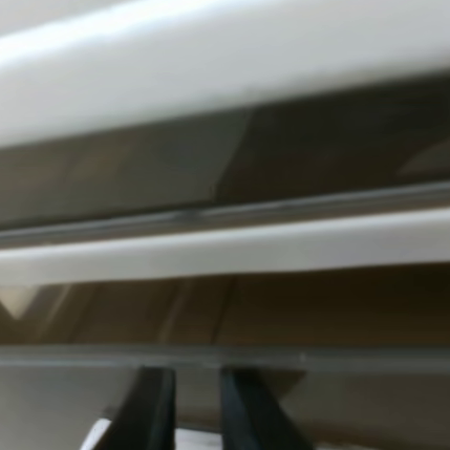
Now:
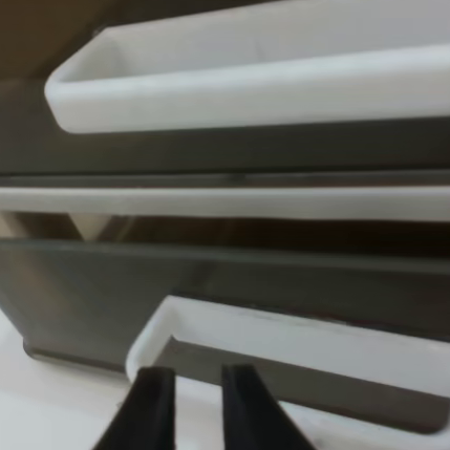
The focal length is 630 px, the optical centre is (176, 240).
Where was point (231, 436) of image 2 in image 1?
on the gripper
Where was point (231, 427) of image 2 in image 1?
on the gripper
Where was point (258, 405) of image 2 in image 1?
on the gripper
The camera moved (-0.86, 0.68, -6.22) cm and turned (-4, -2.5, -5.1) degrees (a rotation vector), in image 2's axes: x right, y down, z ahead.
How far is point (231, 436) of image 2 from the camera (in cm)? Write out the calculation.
Same point in image 1: it moves with the camera, so can't triangulate
Depth ≈ 10.3 cm
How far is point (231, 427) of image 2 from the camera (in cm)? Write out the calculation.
Same point in image 1: it moves with the camera, so can't triangulate
Depth ≈ 10.2 cm
